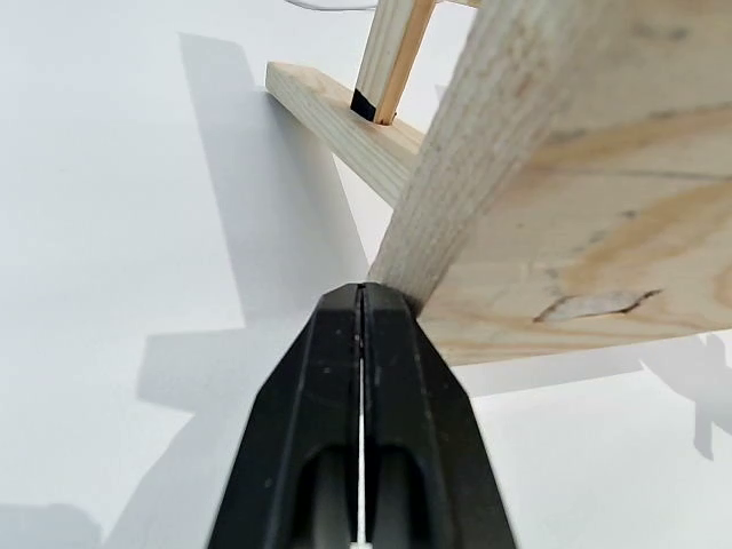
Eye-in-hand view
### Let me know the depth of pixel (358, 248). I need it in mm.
211 millimeters

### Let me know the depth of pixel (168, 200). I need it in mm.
183 millimeters

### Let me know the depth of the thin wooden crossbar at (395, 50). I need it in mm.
147 millimeters

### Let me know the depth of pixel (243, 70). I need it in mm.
258 millimeters

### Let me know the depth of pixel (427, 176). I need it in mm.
75 millimeters

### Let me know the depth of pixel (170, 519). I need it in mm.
124 millimeters

